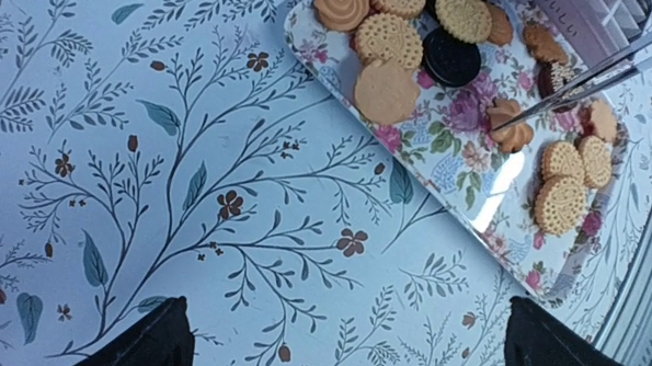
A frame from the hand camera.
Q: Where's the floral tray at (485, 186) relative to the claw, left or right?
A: right
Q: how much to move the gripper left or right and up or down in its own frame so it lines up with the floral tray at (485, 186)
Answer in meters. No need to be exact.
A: 0.10 right, 0.05 down
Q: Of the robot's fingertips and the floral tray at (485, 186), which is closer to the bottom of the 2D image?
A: the robot's fingertips
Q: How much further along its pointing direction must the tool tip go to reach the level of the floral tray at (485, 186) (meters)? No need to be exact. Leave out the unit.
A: 0.15
